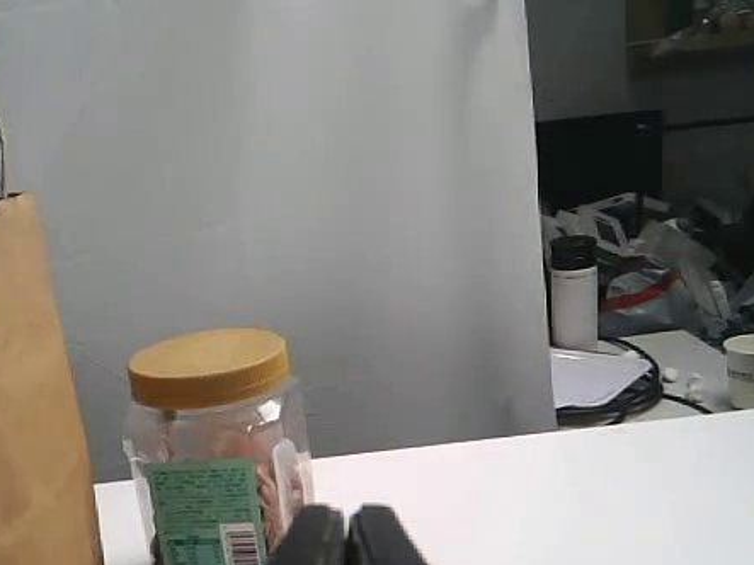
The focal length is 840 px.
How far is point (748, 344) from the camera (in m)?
1.052
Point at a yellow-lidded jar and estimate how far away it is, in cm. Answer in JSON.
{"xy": [217, 441], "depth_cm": 46.5}
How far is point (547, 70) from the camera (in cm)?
338.7
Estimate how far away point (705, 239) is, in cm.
319.1
